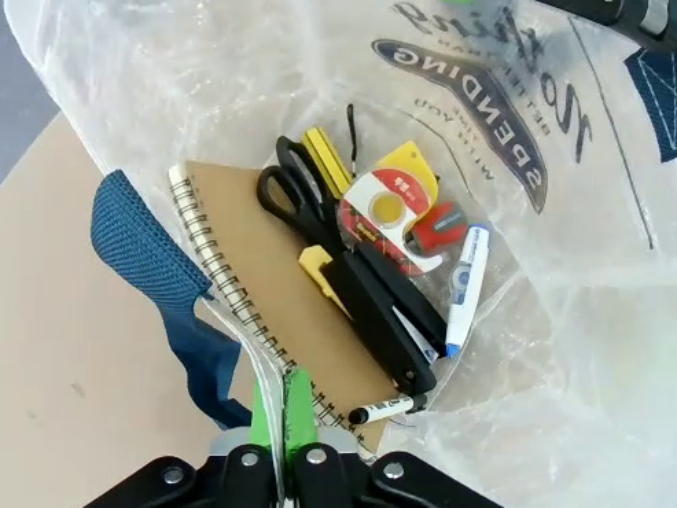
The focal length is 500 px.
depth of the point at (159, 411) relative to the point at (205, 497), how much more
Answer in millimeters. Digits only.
290
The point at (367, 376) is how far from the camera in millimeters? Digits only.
343
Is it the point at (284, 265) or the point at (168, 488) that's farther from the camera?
point at (284, 265)
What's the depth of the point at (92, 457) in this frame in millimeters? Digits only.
377
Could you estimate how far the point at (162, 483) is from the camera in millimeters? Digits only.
94
